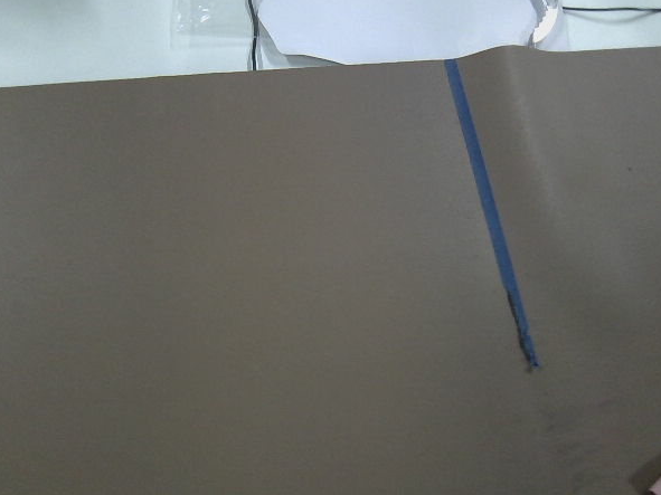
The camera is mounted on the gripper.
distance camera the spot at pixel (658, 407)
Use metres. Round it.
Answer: 0.34 metres.
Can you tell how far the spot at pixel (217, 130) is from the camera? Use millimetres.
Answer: 393 millimetres.
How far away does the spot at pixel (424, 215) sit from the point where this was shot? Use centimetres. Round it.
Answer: 38 centimetres.
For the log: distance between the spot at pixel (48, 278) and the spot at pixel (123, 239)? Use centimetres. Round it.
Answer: 5 centimetres.
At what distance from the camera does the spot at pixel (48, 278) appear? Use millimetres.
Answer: 341 millimetres.
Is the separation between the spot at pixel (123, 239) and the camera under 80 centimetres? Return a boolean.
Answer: True
